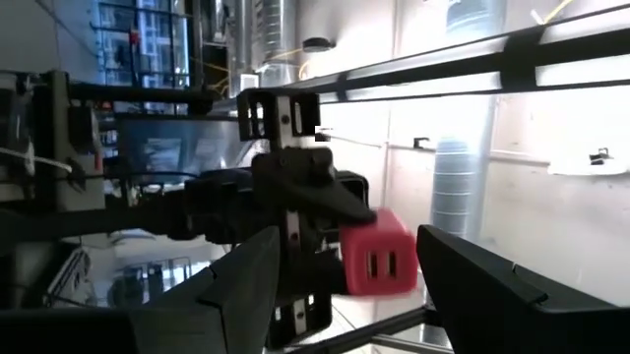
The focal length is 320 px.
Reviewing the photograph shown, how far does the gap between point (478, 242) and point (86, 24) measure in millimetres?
5714

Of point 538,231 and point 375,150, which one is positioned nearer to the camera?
point 538,231

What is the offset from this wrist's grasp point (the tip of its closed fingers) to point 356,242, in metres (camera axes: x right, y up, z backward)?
(0.008, -0.010, -0.039)

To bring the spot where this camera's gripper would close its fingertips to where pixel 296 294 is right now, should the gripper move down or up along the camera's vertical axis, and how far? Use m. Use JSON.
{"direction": "down", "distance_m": 0.062}

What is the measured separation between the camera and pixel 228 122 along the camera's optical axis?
3.208 ft

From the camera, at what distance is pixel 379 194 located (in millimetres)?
3201

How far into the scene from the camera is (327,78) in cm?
236.7

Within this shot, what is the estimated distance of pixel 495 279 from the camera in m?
0.066

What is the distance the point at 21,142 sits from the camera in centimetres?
78.1

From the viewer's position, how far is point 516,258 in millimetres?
1963

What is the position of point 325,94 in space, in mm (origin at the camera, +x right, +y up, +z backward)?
(58, 638, -2382)

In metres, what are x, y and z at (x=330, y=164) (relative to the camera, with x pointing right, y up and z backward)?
(0.009, 0.011, -0.222)

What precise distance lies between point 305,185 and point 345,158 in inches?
139.66

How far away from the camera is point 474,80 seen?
1226mm

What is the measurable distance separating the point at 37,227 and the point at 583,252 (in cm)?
215.6

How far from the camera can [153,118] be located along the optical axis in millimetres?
879

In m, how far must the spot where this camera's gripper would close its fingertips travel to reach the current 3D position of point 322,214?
0.064

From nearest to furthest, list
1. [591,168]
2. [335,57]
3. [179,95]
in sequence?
[179,95] → [591,168] → [335,57]

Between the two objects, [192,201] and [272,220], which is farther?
[192,201]

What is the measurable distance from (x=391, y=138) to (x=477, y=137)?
1.208 meters

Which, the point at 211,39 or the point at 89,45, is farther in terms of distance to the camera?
the point at 211,39

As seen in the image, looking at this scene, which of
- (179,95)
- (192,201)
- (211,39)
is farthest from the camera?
(211,39)

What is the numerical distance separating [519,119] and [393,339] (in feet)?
5.255

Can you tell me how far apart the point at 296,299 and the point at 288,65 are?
14.456 feet

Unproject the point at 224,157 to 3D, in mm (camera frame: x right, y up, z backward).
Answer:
(-368, 89, -1266)

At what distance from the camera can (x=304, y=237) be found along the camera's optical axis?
22.7 centimetres

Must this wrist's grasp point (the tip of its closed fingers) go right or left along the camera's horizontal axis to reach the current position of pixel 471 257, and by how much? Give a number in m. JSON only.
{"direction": "right", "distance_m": 0.028}
